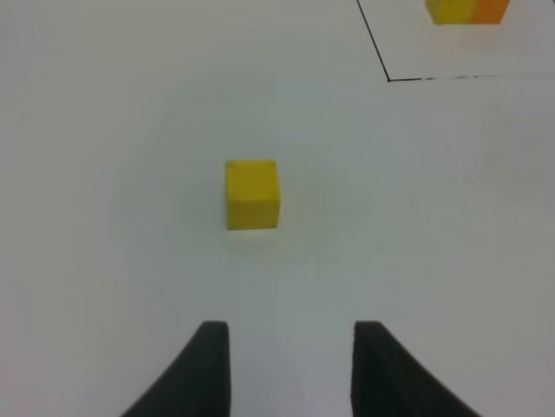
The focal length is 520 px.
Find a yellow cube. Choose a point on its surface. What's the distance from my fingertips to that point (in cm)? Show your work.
Where the fingertips would meet: pixel (296, 340), depth ~ 12.4 cm
Yellow cube: pixel (251, 180), depth ~ 37.5 cm
Ahead = object depth - fingertip depth = 37.5 - 12.4 = 25.1 cm
Right of the fingertips ~ -2.5 cm
Down from the fingertips ~ -5.3 cm
Distance = sqrt(ahead**2 + right**2 + down**2) = sqrt(25.1**2 + (-2.5)**2 + (-5.3)**2) = 25.8 cm
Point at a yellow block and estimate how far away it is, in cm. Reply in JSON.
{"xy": [463, 13], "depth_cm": 57.5}
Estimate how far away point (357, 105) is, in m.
0.497
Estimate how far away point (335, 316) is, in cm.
36.2
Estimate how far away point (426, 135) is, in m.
0.477
